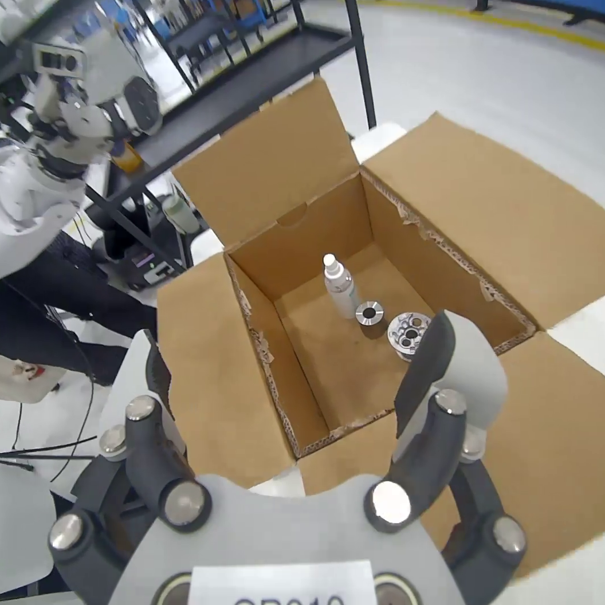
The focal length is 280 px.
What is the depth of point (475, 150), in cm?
31.0
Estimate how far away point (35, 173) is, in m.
0.32
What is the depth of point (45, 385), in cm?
94.6
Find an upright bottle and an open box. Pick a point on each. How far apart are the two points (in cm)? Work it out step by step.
Upright bottle: pixel (338, 282), depth ~ 36.5 cm
Open box: pixel (517, 219), depth ~ 25.6 cm
Gap in the image plane ~ 17.3 cm
Depth gap = 36.5 - 25.6 = 10.9 cm
Straight-line distance = sqrt(gap in the image plane**2 + depth gap**2) = sqrt(17.3**2 + 10.9**2) = 20.4 cm
